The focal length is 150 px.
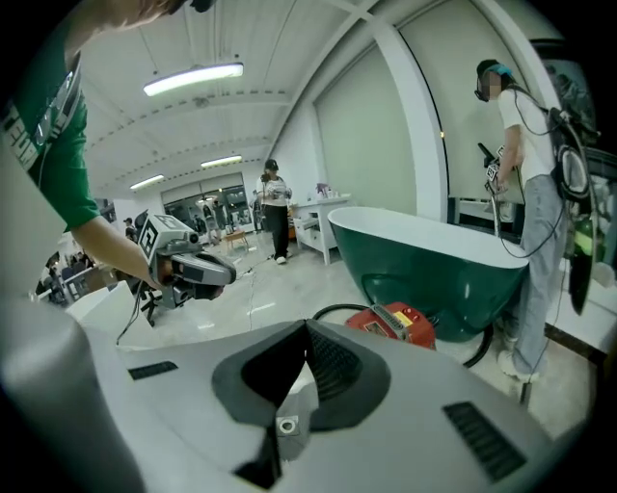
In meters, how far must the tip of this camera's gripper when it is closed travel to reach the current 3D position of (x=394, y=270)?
0.693

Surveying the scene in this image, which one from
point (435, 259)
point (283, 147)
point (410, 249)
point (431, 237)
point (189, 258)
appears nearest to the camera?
point (189, 258)

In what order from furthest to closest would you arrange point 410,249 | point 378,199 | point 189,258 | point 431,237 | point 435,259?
point 378,199
point 431,237
point 410,249
point 435,259
point 189,258

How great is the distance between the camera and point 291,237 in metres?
2.841

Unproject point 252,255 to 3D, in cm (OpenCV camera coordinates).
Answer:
(-102.5, 8.3, 256.6)

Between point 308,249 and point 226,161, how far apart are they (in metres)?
3.528

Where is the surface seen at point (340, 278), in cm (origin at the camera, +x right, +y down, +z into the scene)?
(32.4, 27.5, 140.9)

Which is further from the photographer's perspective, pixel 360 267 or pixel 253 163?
pixel 253 163

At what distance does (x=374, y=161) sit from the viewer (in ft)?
4.489

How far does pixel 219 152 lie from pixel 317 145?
2.953 metres

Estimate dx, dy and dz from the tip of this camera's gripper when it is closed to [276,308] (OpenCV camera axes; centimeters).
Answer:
(-24.9, 41.1, 100.7)

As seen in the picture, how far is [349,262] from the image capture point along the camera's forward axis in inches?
36.33

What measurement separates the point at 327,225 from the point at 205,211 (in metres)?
4.291

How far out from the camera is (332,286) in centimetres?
130.5

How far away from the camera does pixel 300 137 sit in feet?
7.488

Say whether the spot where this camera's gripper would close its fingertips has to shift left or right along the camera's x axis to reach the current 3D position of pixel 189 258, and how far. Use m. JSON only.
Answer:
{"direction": "left", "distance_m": 0.176}

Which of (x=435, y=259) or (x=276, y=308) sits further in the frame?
(x=276, y=308)

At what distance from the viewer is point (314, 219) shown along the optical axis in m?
1.724

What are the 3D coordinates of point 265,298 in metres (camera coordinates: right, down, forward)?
(-0.383, 0.433, 1.251)

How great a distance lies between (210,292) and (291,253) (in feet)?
6.884

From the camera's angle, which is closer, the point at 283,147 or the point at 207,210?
the point at 283,147

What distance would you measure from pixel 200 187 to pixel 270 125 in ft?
9.850

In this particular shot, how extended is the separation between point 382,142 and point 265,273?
1987 mm

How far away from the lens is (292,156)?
276.5 centimetres

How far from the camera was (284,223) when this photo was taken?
1988mm

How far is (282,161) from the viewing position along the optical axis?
3328mm

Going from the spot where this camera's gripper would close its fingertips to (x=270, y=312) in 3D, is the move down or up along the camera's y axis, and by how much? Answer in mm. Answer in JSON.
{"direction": "down", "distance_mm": 428}
